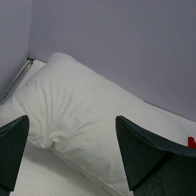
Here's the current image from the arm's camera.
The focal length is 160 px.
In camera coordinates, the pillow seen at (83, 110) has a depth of 45.3 cm.
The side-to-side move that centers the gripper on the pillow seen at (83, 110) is 1.7 cm right.
